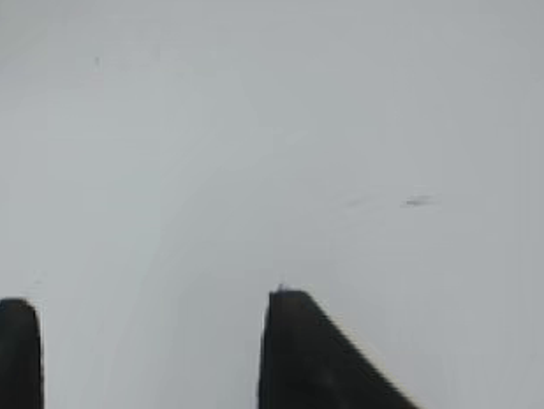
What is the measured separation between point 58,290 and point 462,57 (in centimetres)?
23.7

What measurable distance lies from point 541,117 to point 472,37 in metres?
0.06

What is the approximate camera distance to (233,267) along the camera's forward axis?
37.5cm

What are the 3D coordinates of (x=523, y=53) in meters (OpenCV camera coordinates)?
(0.127, -0.077, 0.461)

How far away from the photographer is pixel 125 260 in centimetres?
36.9

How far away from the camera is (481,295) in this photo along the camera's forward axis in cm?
38.4

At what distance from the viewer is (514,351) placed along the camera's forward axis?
37.1cm

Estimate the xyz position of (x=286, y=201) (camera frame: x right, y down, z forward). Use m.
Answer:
(0.006, -0.001, 0.396)

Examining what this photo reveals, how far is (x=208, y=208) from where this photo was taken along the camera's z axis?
1.275 feet

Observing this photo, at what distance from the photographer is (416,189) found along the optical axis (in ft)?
1.34

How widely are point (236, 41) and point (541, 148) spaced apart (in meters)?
0.15

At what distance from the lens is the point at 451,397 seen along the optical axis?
0.36 meters

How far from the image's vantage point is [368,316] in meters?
0.37

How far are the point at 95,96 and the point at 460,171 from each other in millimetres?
176

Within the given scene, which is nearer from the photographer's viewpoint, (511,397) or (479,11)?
(511,397)

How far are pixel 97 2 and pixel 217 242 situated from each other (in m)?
0.15

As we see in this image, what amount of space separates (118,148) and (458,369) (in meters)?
0.18

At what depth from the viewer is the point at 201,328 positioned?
358 millimetres

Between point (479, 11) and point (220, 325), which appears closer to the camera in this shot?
point (220, 325)

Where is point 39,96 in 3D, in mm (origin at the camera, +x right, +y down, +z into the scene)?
(-112, -53, 408)
